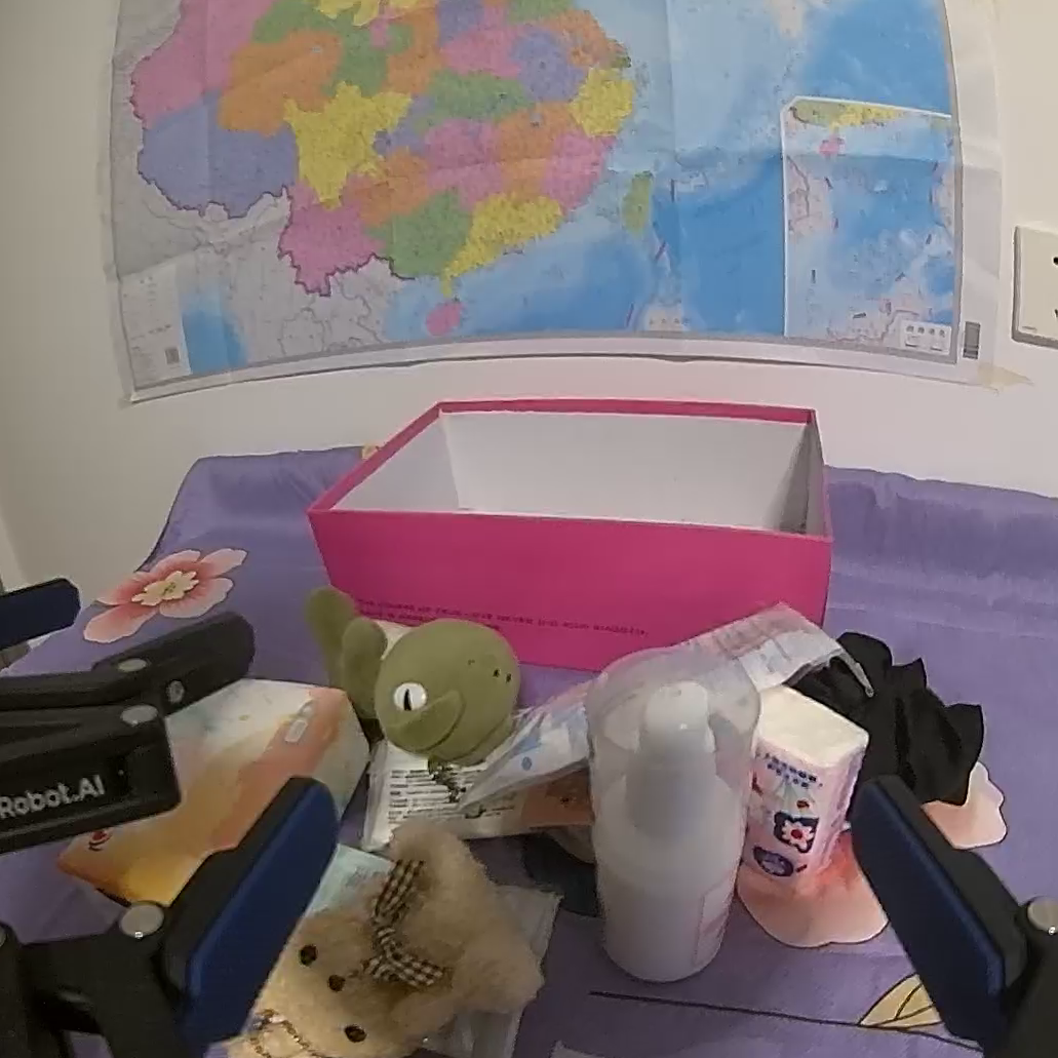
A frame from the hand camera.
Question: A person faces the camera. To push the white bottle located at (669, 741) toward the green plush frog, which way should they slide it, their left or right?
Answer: Right

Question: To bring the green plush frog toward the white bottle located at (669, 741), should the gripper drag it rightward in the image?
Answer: Yes

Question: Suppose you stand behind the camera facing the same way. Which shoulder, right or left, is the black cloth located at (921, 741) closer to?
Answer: Right

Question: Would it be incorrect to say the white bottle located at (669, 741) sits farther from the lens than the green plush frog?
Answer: Yes

